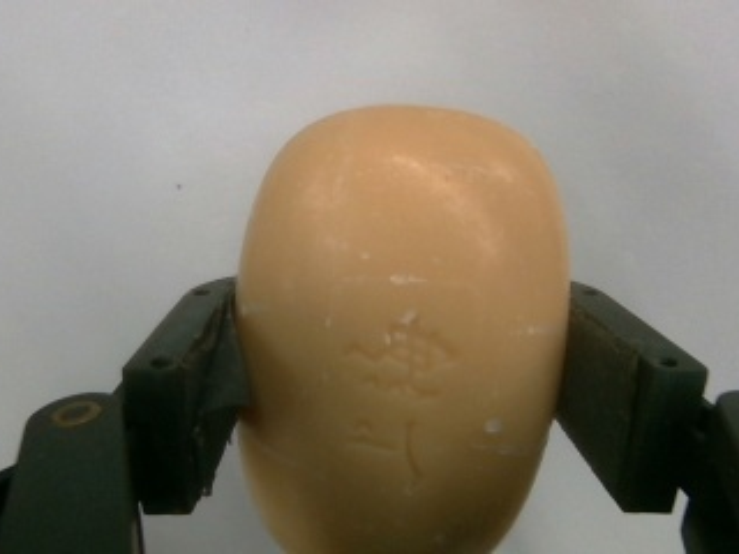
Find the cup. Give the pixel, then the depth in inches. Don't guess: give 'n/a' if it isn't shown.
n/a

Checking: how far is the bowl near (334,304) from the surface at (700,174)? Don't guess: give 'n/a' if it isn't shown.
n/a

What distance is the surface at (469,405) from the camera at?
3.1 inches

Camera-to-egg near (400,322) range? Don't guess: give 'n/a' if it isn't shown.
3.0 inches

